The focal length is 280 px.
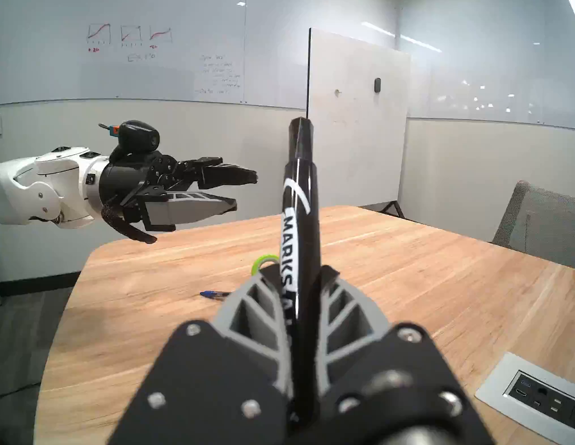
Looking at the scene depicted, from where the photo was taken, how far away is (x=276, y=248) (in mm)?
729

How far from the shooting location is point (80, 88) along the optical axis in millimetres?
1466

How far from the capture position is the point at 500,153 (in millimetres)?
2038

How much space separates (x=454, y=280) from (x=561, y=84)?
2228mm

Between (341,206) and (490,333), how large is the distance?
77.0 centimetres

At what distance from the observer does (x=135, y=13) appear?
57.71 inches

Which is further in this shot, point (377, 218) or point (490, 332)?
point (377, 218)

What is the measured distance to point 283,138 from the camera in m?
2.313

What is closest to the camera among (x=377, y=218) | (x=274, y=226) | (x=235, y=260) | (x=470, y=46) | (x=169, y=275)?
(x=169, y=275)

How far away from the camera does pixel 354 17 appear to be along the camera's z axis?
2.294 metres

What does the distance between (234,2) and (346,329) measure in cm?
234.5

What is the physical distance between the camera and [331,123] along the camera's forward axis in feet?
7.129

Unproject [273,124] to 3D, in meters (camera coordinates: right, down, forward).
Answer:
(-0.120, -0.813, 2.222)

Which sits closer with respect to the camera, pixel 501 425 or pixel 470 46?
pixel 501 425

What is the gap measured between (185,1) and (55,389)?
2.164m

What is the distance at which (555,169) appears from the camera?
169.5 cm

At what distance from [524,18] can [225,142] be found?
2.618 m

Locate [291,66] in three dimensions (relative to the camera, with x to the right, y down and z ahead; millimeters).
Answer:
(29, -1287, 2142)

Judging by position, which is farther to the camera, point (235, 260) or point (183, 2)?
point (183, 2)

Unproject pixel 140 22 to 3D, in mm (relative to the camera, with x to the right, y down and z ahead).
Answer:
(-947, -1256, 1503)

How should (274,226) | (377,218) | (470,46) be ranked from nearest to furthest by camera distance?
(274,226) → (377,218) → (470,46)

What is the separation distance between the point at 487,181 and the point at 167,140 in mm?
2607

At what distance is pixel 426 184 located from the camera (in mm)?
2691
